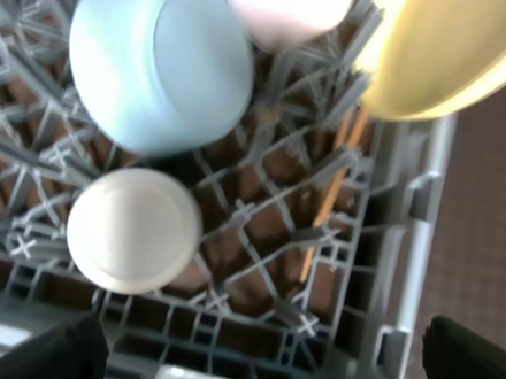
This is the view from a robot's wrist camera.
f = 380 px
distance, fingertips to the dish rack seen at (407, 224): 16.8 centimeters
